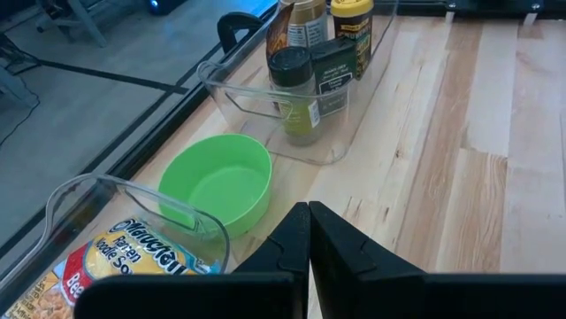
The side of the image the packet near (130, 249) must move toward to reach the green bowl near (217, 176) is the right.
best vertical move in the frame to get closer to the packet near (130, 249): down
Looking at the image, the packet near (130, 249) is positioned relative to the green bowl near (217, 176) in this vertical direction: down.
